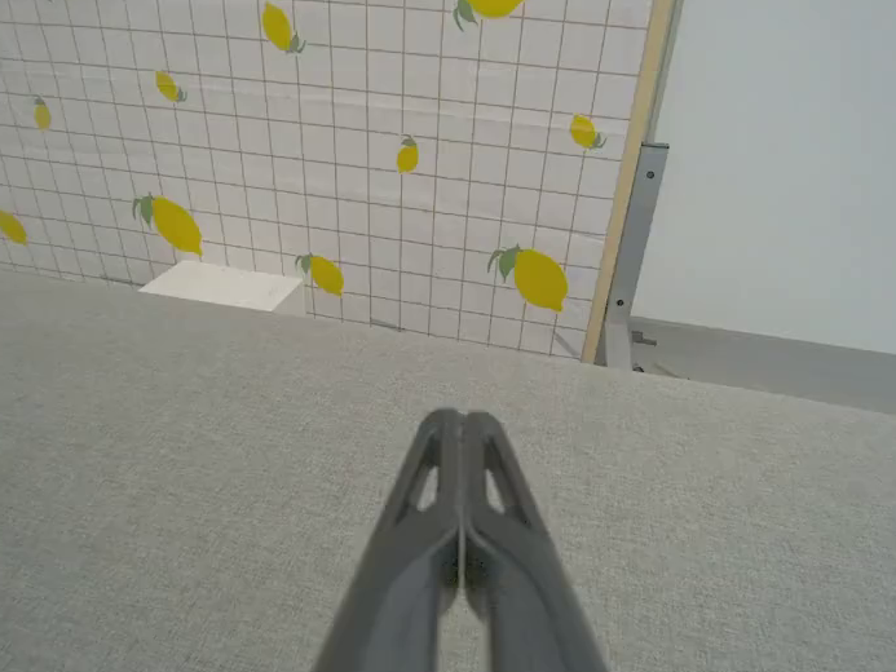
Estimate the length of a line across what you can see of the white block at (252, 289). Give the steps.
True size ≈ 23.2 cm
Edge pixels: (160, 275), (303, 297)
Apparent size = √((303 − 160)² + (297 − 275)²) = 145 px
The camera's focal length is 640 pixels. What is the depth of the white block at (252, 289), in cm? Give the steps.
Depth = focal length × true size ÷ apparent size = 640 × 23.2 ÷ 145 = 102.4 cm
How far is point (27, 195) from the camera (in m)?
1.040
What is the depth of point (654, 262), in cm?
103.9
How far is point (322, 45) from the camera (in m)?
0.814
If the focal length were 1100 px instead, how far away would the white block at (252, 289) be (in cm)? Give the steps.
Depth = focal length × true size ÷ apparent size = 1100 × 23.2 ÷ 145 = 176.0 cm
